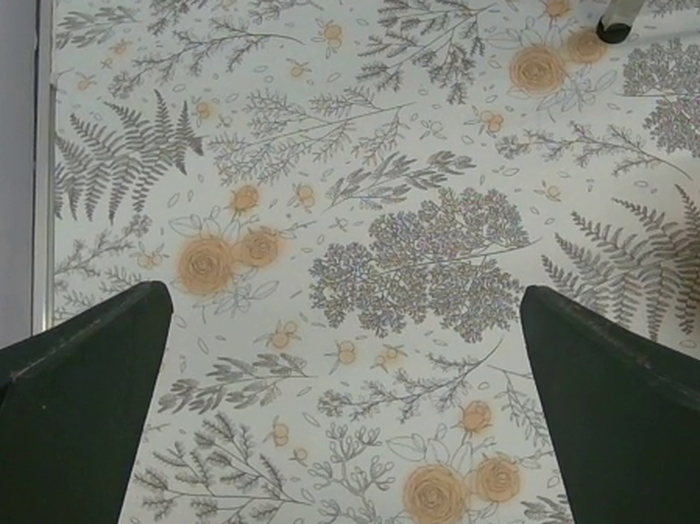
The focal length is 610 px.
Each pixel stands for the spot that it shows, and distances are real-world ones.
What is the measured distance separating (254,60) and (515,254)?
24.7cm

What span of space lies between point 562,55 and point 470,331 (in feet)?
0.697

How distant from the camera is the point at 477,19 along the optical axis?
452mm

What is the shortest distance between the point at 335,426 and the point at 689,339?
0.771ft

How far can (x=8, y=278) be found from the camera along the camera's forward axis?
0.472m

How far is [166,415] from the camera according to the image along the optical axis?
0.428 meters

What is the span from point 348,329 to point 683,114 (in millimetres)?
277

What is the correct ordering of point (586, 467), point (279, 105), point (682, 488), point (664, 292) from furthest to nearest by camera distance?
point (279, 105) > point (664, 292) > point (586, 467) > point (682, 488)

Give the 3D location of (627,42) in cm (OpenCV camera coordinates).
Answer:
(20.2, -15.9, 43.3)

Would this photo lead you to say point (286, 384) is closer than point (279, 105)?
Yes

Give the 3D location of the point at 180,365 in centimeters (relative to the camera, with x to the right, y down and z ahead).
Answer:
(-11.9, 7.2, 43.3)

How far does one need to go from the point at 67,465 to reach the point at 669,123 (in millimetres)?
436

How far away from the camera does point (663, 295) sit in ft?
1.309

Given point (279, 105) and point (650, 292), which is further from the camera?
point (279, 105)

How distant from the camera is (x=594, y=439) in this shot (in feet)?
0.355

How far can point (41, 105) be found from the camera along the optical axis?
0.509 metres

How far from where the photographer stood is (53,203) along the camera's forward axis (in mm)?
469

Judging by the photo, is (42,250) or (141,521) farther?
(42,250)

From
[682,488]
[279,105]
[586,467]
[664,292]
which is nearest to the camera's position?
[682,488]

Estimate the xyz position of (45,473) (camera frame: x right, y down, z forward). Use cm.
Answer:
(-4.6, 3.2, 9.3)

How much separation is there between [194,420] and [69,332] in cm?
33.6

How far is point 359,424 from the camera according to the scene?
0.410 metres

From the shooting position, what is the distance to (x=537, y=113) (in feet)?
1.418
